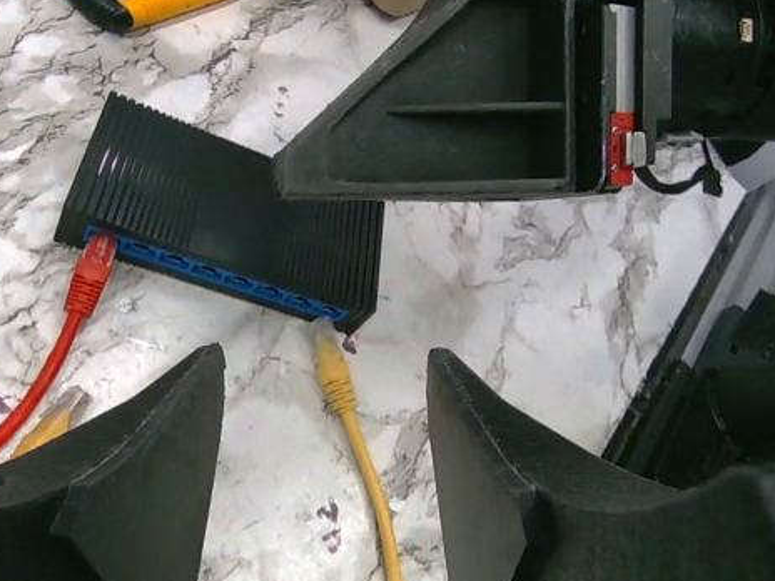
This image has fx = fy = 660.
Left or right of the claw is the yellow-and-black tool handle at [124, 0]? left
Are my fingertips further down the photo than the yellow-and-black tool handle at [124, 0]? yes
